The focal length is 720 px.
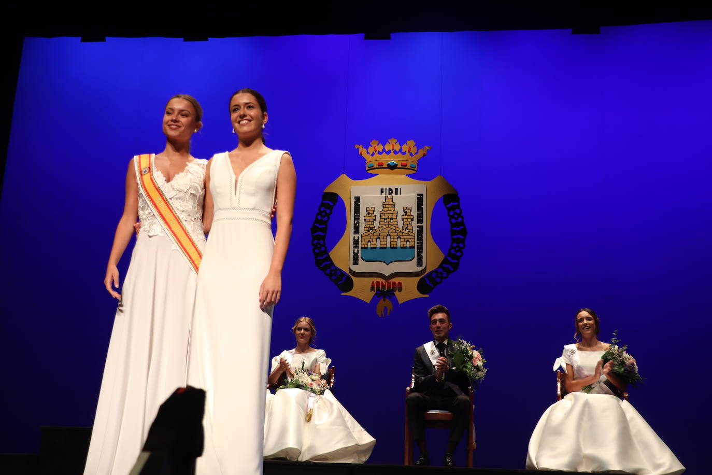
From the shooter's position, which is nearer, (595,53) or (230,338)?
(230,338)

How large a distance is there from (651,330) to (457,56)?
116 inches

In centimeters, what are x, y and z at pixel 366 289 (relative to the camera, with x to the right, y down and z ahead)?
(9, 46, 641)

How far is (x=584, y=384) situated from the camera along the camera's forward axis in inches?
192

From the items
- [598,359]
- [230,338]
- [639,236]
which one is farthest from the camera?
[639,236]

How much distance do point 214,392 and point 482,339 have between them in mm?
3888

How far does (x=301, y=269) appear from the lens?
21.3 ft

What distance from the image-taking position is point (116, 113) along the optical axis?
272 inches

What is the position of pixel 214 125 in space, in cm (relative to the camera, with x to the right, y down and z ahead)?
(-134, -106, 683)

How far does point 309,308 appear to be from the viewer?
638cm

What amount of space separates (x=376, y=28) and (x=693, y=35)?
2.81 metres

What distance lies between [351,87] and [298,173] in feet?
3.07

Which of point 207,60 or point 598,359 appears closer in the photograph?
point 598,359

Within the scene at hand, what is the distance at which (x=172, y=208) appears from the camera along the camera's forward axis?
281 cm

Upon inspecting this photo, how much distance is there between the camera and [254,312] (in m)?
2.60

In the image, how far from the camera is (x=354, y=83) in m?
6.71

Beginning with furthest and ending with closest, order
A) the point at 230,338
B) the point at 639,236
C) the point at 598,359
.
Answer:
1. the point at 639,236
2. the point at 598,359
3. the point at 230,338

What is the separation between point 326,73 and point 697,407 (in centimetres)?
428

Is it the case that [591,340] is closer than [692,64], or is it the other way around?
[591,340]

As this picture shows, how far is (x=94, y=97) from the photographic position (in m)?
6.98

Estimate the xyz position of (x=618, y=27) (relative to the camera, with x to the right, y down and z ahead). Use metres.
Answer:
(2.35, -1.88, 6.45)

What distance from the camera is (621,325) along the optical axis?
5.95 meters

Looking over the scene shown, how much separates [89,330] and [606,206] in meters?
4.69
